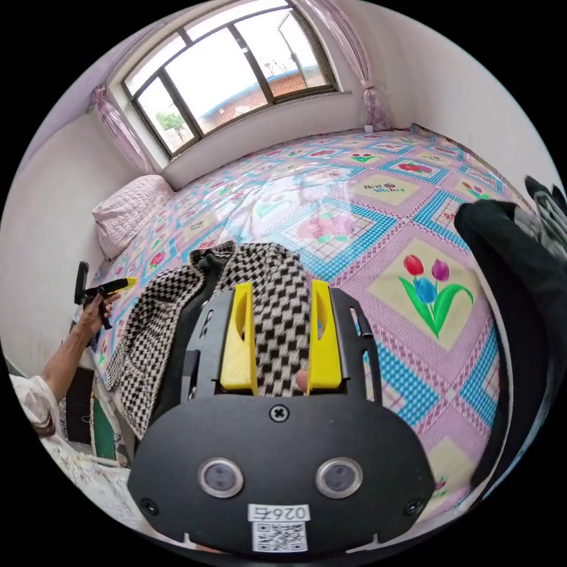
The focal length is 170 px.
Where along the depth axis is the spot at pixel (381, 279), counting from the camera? 246 mm
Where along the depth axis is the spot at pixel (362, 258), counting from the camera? 281 mm
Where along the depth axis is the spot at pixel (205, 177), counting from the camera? 1257 mm
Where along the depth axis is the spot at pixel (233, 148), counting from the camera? 1138 mm
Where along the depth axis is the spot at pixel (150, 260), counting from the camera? 638 mm
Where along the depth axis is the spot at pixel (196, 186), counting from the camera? 1160 mm
